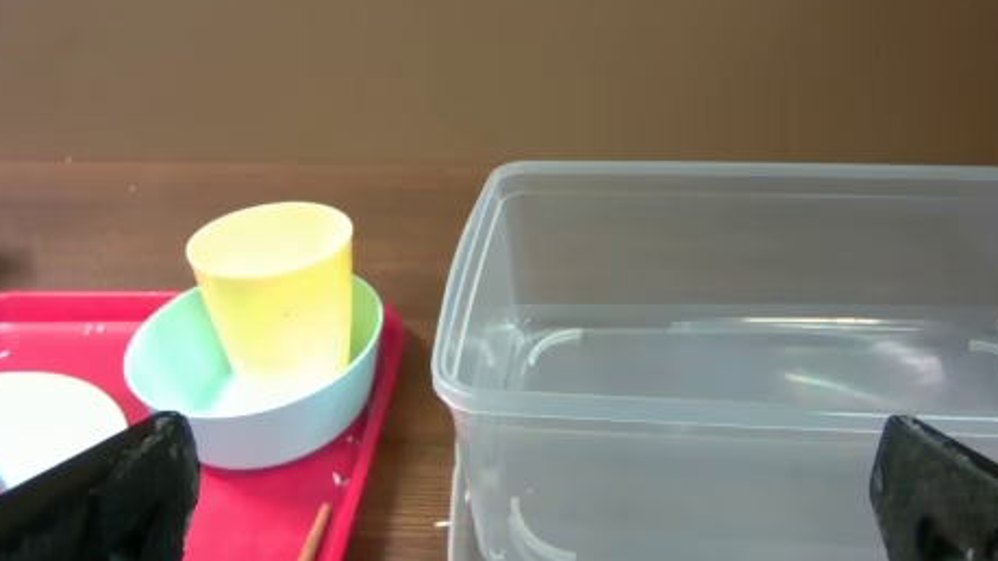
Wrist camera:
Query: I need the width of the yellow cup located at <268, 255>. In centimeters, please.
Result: Approx. 6.5 centimeters.
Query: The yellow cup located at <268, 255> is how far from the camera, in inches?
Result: Approx. 13.2 inches.
